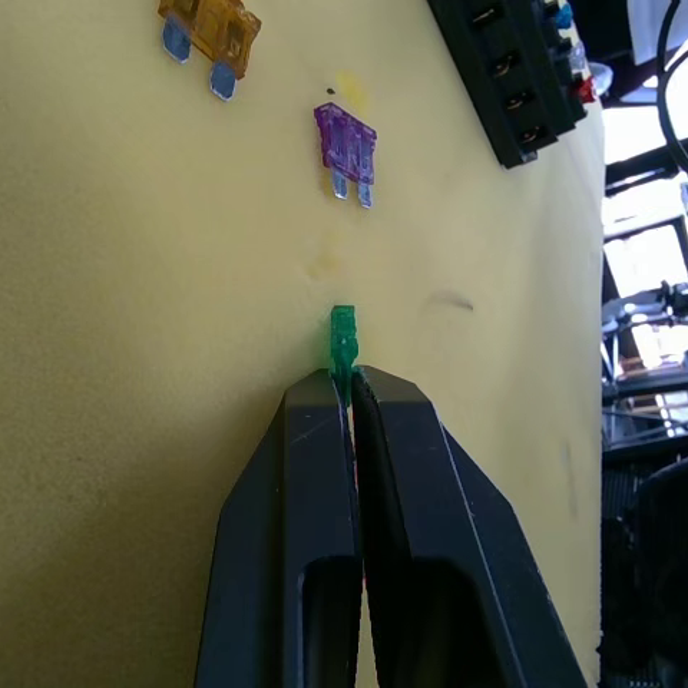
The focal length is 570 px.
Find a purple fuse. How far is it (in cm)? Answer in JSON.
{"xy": [344, 146], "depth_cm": 12.3}
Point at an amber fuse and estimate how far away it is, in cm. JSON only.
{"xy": [209, 32], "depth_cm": 9.8}
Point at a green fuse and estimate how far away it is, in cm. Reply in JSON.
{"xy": [341, 338], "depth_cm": 10.3}
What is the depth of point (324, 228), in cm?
11.3
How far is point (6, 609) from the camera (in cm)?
5.7
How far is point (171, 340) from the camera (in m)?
0.078
